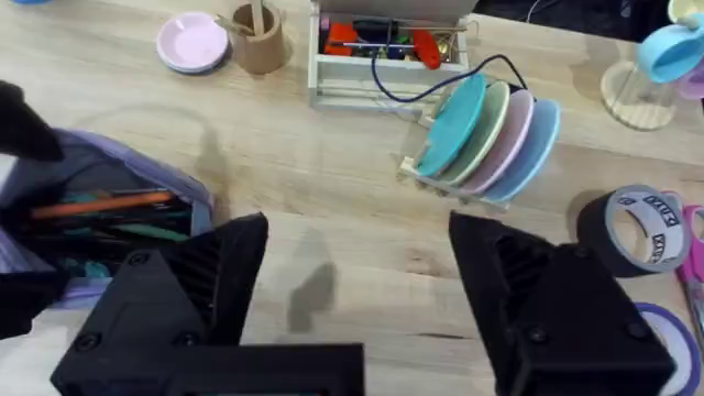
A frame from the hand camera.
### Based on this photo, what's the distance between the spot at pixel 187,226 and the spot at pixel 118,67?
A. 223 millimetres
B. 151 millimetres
A. 223 millimetres

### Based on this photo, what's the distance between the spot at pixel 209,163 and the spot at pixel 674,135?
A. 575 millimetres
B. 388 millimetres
A. 575 millimetres

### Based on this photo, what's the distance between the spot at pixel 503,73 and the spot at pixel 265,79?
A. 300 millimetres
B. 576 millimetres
A. 300 millimetres

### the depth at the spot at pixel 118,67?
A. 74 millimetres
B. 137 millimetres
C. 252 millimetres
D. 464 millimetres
D. 464 millimetres

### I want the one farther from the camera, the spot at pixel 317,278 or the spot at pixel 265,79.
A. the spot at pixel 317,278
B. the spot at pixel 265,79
B. the spot at pixel 265,79

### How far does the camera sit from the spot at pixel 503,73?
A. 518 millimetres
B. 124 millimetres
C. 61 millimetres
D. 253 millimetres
A. 518 millimetres

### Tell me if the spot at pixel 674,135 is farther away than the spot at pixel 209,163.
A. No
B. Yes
B. Yes

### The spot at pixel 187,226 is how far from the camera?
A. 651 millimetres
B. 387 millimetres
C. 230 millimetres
B. 387 millimetres

